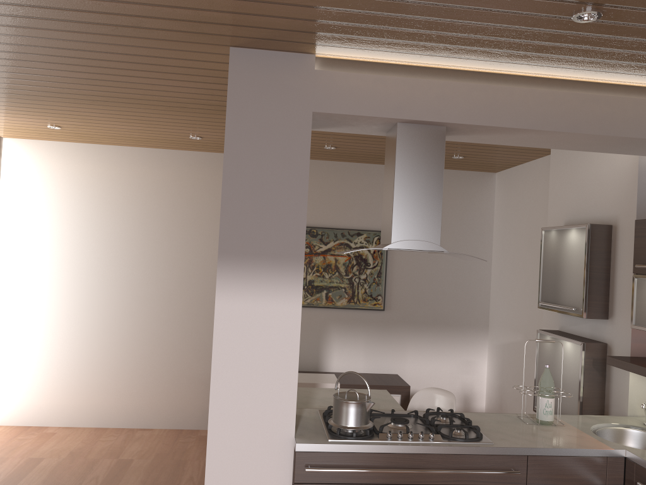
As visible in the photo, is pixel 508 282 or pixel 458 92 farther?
pixel 508 282

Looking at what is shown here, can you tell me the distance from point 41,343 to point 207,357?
5.07 ft

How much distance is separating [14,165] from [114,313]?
1.68 m

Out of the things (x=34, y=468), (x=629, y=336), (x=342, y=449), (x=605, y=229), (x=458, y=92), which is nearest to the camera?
(x=342, y=449)

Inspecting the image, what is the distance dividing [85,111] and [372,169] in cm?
275

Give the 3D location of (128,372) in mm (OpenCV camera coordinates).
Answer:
(-1868, 1244, 5370)

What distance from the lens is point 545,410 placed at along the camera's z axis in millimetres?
3014

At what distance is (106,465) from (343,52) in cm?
370

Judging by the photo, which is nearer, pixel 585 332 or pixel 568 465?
pixel 568 465

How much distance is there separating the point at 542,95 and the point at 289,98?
1.25 m

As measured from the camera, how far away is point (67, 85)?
3.39 metres

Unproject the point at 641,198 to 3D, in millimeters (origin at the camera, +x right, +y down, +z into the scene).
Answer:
(1902, -262, 3337)

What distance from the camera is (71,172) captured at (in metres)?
5.34

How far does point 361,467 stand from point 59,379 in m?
3.84

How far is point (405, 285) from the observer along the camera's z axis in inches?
223

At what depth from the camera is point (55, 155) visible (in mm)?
5330

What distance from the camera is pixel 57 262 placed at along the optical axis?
17.4 feet

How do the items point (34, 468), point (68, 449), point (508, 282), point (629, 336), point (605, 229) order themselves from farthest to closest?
point (508, 282), point (68, 449), point (34, 468), point (605, 229), point (629, 336)

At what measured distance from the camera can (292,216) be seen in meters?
2.62

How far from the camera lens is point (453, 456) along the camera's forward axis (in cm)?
260

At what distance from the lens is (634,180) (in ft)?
11.0

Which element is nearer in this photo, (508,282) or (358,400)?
(358,400)

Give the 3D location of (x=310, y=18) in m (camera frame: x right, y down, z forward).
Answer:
(-0.05, -0.89, 2.24)
